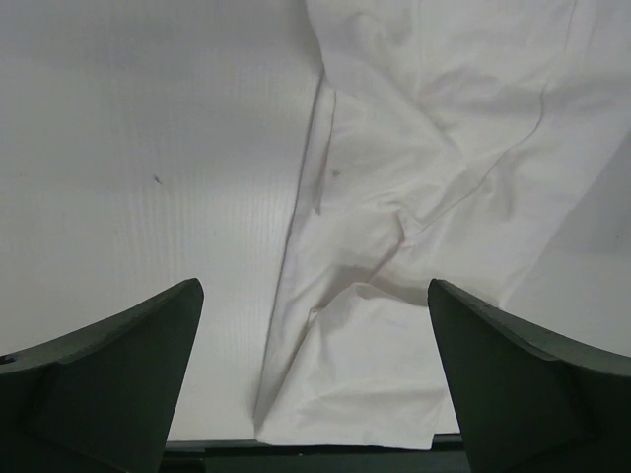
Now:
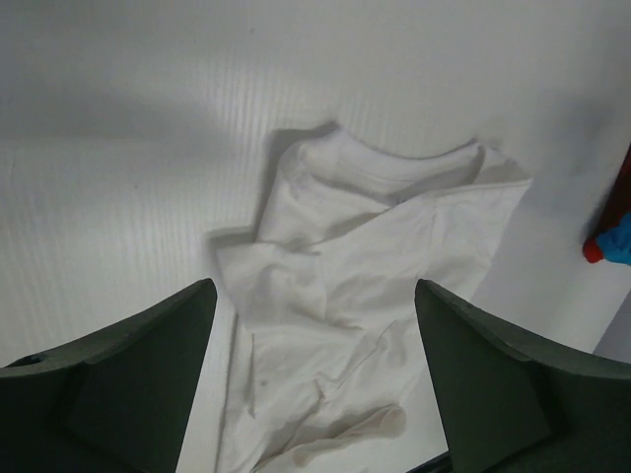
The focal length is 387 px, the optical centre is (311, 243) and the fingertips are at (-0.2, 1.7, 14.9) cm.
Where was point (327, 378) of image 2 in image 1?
[411, 214]
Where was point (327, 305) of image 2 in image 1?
[422, 95]
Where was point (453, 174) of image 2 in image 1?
out of view
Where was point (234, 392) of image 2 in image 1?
[304, 189]
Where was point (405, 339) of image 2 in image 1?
[516, 179]
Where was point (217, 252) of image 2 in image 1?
out of view
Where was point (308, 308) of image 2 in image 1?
[396, 83]
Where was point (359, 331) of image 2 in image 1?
[458, 152]
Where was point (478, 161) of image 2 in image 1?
out of view
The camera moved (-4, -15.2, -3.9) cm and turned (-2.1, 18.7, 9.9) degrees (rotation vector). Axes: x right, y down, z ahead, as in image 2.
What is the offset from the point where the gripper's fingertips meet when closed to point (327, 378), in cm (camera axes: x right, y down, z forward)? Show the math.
Match in image 1: (411, 214)
Lens distortion: small
Corrected for the turn = (411, 214) rotated by (2.1, -18.7, -9.9) degrees = (276, 195)
Disparity in y = 195 - 378 = -183 px
Pixels from centre = 195 - 243 = -48 px
Depth = (focal length * move down - pixels from centre * move ahead) / disparity = (387 * (-15.2) - (-48) * (-3.9)) / (-183) = (-5882.4 - 187.2) / (-183) = -6069.6 / (-183) = 33.2 cm
Right of the camera: about 1.5 cm
Down from the camera: about 11.7 cm
From the fingertips = (right, down, depth) - fingertips = (1.5, 11.7, 33.2) - (-0.2, 1.7, 14.9) = (1.7, 10.0, 18.3) cm
Between the fingers? no
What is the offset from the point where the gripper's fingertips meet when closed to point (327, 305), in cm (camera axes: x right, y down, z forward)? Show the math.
Match in image 1: (422, 95)
Lens distortion: small
Corrected for the turn = (422, 95) rotated by (2.1, -18.7, -9.9) degrees = (266, 77)
Disparity in y = 77 - 305 = -228 px
Pixels from centre = 77 - 243 = -166 px
Depth = (focal length * move down - pixels from centre * move ahead) / disparity = (387 * (-15.2) - (-166) * (-3.9)) / (-228) = (-5882.4 - 647.4) / (-228) = -6529.8 / (-228) = 28.6 cm
Right of the camera = (x - centre x) * depth / focal length = (327 - 311) * 28.6 / 387 = 1.2 cm
Down from the camera = (y - centre y) * depth / focal length = (305 - 243) * 28.6 / 387 = 4.6 cm
From the fingertips = (right, down, depth) - fingertips = (1.2, 4.6, 28.6) - (-0.2, 1.7, 14.9) = (1.4, 2.9, 13.7) cm
Between the fingers? no
